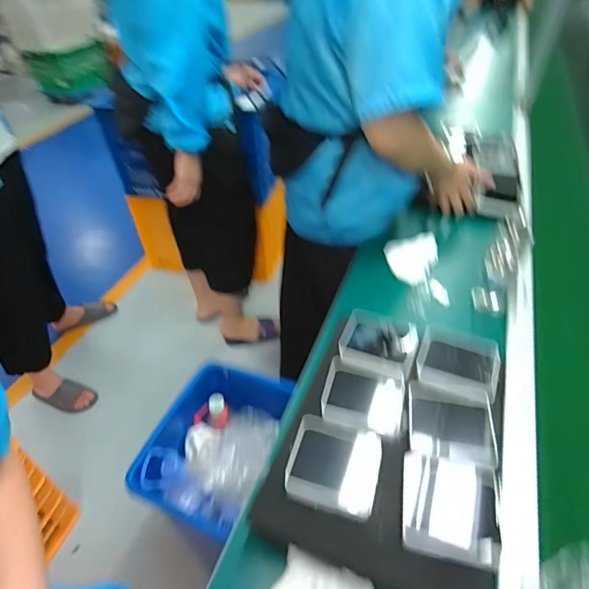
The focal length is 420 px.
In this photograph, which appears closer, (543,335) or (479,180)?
(479,180)

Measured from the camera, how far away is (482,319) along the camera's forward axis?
79.7cm

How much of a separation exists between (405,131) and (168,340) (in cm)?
142.5

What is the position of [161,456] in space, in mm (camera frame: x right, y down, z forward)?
(-252, 306, 773)

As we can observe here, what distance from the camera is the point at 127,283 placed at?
6.860 feet

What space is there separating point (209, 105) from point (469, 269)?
0.791 meters

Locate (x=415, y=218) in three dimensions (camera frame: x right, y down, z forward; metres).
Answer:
(0.293, -0.184, 1.036)

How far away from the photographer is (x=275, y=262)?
6.776 ft

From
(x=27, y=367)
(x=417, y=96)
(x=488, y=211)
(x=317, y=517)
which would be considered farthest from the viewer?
(x=27, y=367)

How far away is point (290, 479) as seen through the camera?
0.468m

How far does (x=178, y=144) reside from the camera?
105.6 cm

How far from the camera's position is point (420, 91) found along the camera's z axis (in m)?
0.644

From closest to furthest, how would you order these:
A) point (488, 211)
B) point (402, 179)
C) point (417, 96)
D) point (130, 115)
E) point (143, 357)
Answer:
1. point (417, 96)
2. point (402, 179)
3. point (488, 211)
4. point (130, 115)
5. point (143, 357)

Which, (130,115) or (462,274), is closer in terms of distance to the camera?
(462,274)

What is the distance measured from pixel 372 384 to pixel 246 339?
1.242 m

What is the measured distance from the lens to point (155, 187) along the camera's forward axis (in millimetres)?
1991

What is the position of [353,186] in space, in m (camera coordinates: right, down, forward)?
(0.122, -0.223, 0.879)

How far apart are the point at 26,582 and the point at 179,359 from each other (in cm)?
156.9

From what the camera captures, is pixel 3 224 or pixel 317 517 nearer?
pixel 317 517

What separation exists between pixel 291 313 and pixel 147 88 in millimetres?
689

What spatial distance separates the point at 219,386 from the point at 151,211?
4.287 feet

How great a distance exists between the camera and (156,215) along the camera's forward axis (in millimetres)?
1961

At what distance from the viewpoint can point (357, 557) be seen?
453 mm
